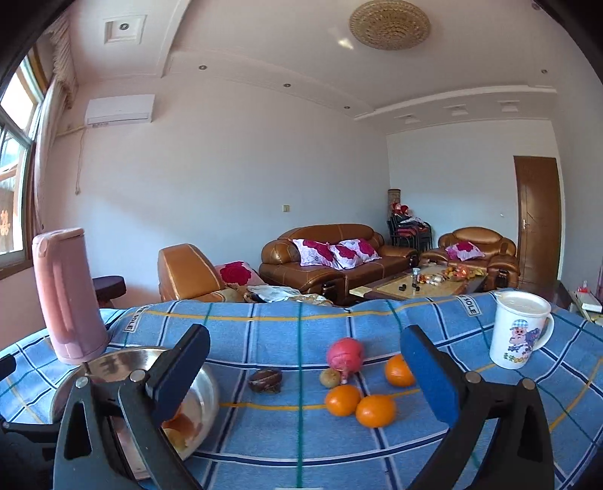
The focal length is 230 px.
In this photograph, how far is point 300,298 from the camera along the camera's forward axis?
1.35 m

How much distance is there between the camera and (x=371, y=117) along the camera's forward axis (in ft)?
11.42

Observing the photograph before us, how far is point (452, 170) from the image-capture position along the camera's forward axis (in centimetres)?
330.7

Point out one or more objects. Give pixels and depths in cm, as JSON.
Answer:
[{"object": "blue checked cloth", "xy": [286, 339], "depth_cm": 33.2}]

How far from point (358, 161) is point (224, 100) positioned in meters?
2.46

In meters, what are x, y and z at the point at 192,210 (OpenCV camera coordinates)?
(-1.195, -0.523, 2.229)

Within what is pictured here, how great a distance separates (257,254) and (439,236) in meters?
3.17

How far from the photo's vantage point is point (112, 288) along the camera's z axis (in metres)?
1.34

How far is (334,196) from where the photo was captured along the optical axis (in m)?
3.44

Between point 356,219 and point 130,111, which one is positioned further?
point 356,219

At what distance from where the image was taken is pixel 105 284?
134.9 centimetres

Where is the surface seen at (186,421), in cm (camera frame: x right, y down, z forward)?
(-12.7, 17.6, 18.1)

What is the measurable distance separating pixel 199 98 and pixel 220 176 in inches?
41.72

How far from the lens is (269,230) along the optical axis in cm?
282.6

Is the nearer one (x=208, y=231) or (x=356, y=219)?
(x=208, y=231)

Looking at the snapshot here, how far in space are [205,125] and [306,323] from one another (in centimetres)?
269.0

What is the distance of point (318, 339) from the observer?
33.1 cm
